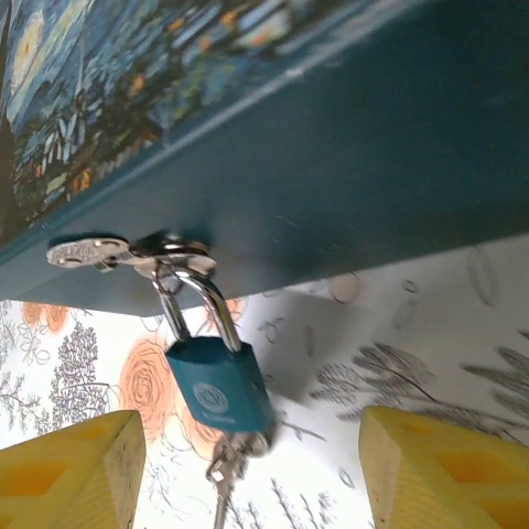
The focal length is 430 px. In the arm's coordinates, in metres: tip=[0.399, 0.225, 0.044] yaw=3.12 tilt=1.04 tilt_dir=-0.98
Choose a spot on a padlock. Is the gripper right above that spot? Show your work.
Padlock: pixel (215, 369)
Where the gripper would land: (328, 425)
Error right in the image ≈ -0.011 m
Error up in the image ≈ 0.014 m
Image right, in the arm's axes = (cos(yaw), sin(yaw)) = (cos(3.12), sin(3.12)) = (-1.000, 0.022)
Image up, in the arm's axes = (-sin(yaw), cos(yaw)) = (-0.022, -1.000)
Move = error right * image right + error up * image up = -0.011 * (-1.000, 0.022) + 0.014 * (-0.022, -1.000) = (0.011, -0.014) m
New position = tip + move = (0.399, 0.225) + (0.011, -0.014) = (0.410, 0.211) m
Length of the move = sqrt(0.011^2 + (-0.014)^2) = 0.018 m
Lined up (within 0.02 m)? 0.018 < 0.02, so yes
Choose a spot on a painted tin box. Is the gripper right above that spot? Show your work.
Painted tin box: pixel (313, 138)
Where the gripper would land: (328, 425)
Error right in the image ≈ 0.044 m, ignoring height (the point only appears left of the landing spot because of the viewpoint)
Error up in the image ≈ 0.034 m
Image right, in the arm's axes = (cos(yaw), sin(yaw)) = (cos(3.12), sin(3.12)) = (-1.000, 0.022)
Image up, in the arm's axes = (-sin(yaw), cos(yaw)) = (-0.022, -1.000)
Move = error right * image right + error up * image up = 0.044 * (-1.000, 0.022) + 0.034 * (-0.022, -1.000) = (-0.045, -0.033) m
New position = tip + move = (0.399, 0.225) + (-0.045, -0.033) = (0.354, 0.192) m
Length of the move = sqrt((-0.045)^2 + (-0.033)^2) = 0.056 m
Lined up (within 0.02 m)? 0.056 >= 0.02, so no
